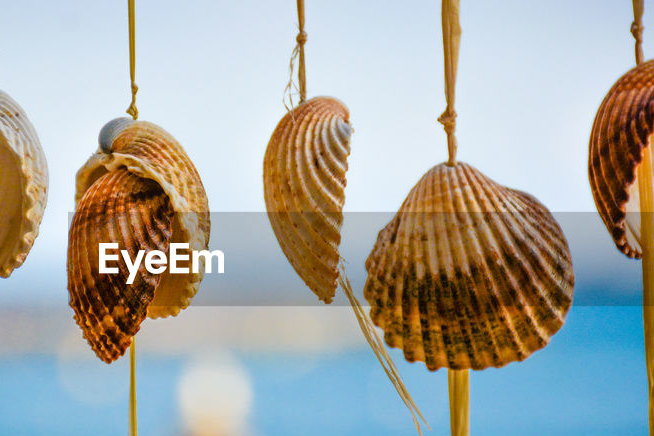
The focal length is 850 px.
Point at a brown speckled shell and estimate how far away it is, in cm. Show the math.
Pixel: (468, 273)
Opposite edges: (368, 265), (572, 280)
Size in pixels = sqrt((572 - 368)^2 + (280 - 265)^2) = 205 px
Physical size: about 4.0 cm
Depth = focal length * physical size / size in pixels = 850 * 4.0 / 205 = 16.6 cm
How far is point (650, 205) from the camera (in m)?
0.171
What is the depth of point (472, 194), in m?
0.166
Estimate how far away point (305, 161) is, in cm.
17.0
